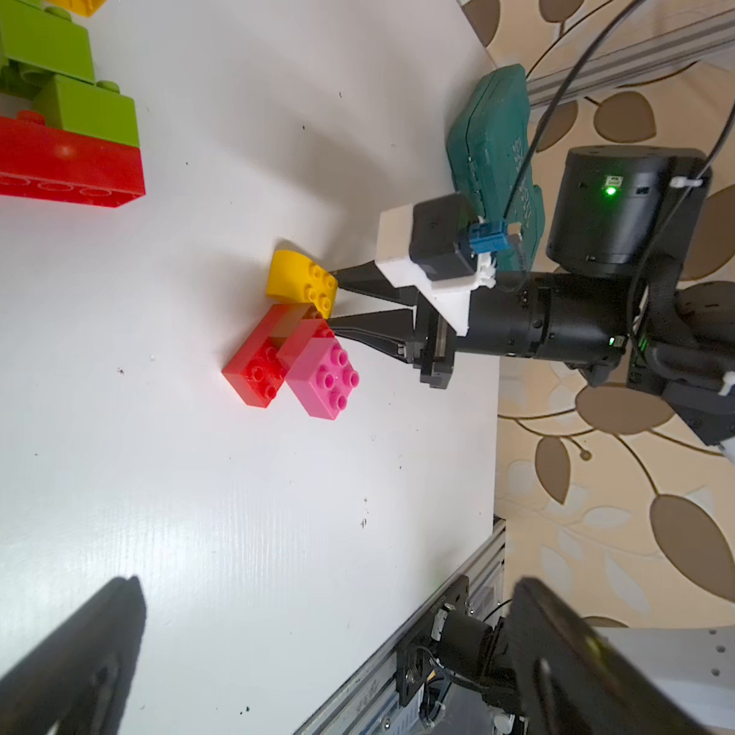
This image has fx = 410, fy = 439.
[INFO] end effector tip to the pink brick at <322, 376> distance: 15.7 cm.
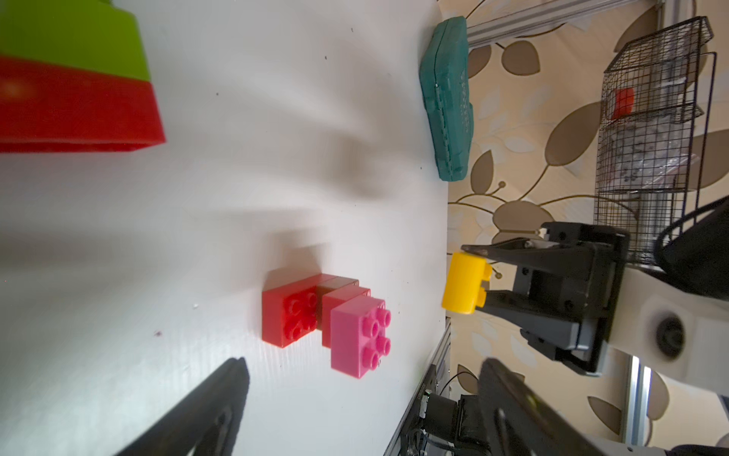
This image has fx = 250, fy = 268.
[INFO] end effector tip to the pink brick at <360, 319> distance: 3.9 cm.
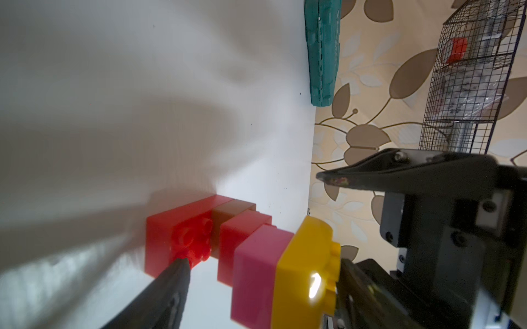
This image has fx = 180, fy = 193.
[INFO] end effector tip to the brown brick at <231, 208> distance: 4.5 cm.
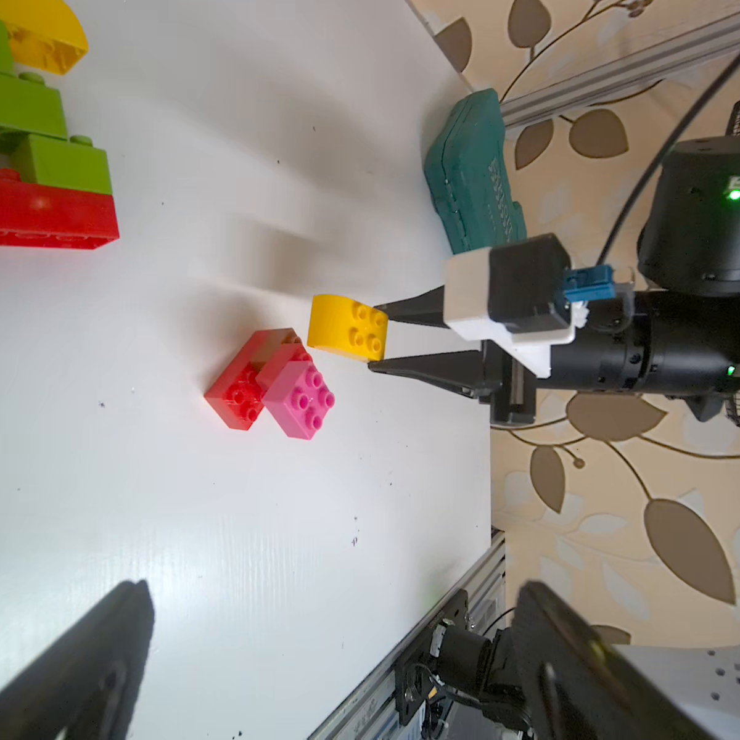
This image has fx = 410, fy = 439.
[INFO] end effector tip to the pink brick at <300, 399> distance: 17.0 cm.
